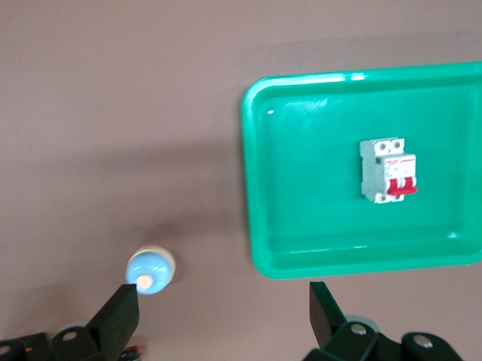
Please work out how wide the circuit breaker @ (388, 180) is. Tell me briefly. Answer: Roughly 65 millimetres.
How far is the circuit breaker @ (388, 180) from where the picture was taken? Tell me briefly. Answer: Depth: 330 millimetres.
